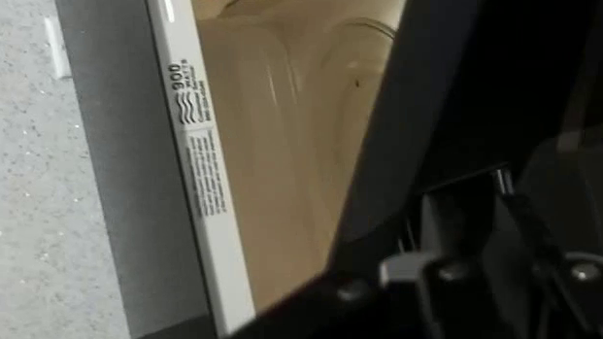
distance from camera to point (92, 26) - 55.4 cm
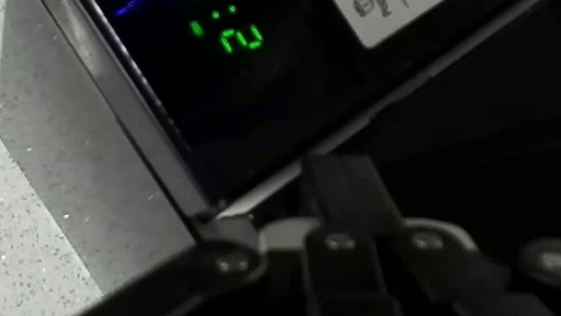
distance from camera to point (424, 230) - 13.4 cm
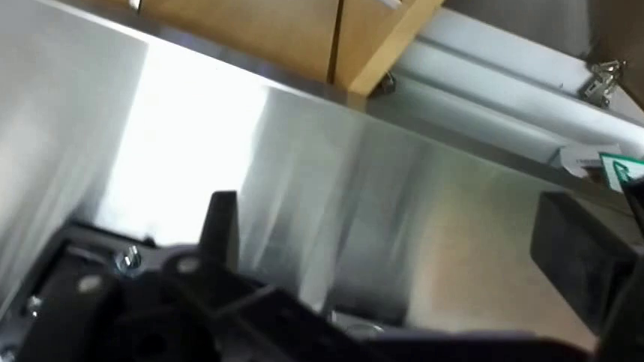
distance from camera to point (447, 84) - 101.9 cm
